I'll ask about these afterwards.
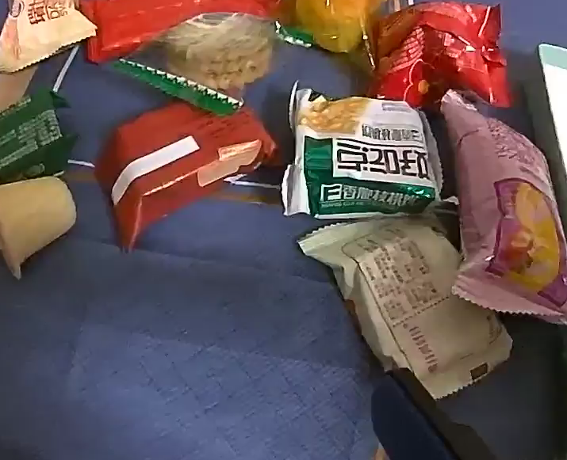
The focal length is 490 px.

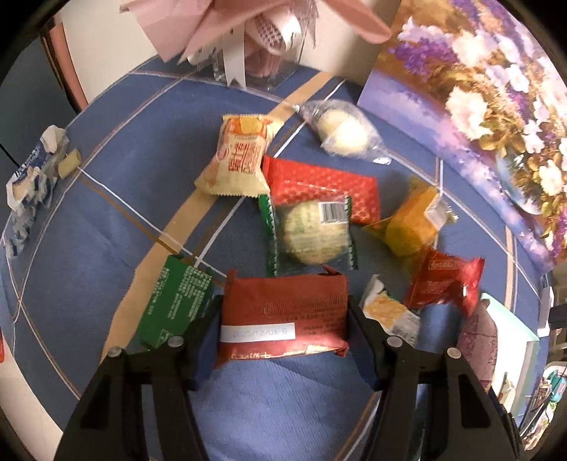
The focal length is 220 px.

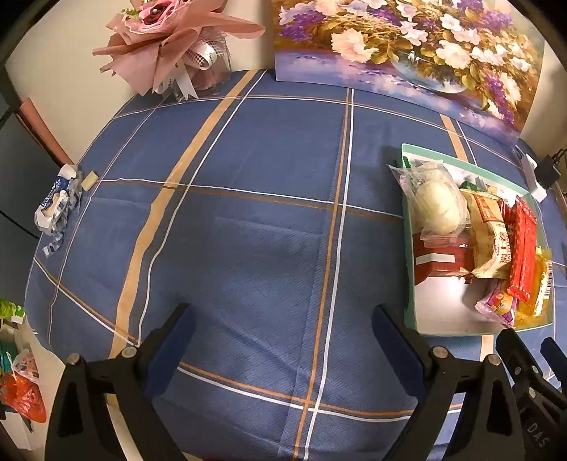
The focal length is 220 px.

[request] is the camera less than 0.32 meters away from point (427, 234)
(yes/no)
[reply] yes
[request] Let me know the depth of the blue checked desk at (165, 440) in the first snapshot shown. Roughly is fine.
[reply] ~0.17 meters
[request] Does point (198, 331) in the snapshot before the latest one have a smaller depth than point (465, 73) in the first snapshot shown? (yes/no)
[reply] yes
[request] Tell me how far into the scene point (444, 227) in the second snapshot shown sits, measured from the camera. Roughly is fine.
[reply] ~0.21 meters
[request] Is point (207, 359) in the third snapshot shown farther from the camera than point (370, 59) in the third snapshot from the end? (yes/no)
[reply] no
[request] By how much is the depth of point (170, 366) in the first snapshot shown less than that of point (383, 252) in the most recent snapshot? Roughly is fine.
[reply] 0.03 meters
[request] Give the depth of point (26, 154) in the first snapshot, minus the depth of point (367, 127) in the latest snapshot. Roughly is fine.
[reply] -0.11 meters
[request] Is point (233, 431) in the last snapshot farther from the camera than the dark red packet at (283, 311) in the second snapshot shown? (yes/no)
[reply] yes
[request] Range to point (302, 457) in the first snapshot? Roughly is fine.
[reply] ~0.18 meters
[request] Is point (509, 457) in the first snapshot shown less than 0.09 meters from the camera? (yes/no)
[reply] no
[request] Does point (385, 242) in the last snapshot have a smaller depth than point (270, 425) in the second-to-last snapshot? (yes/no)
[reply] no
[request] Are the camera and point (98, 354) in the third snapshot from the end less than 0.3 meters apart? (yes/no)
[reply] yes
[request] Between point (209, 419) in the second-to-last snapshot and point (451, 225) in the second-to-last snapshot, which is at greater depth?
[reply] point (451, 225) in the second-to-last snapshot
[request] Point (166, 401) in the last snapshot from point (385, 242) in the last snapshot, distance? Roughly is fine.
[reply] ~0.29 meters
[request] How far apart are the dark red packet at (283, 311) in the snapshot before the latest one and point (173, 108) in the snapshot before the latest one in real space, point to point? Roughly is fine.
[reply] ~0.30 meters
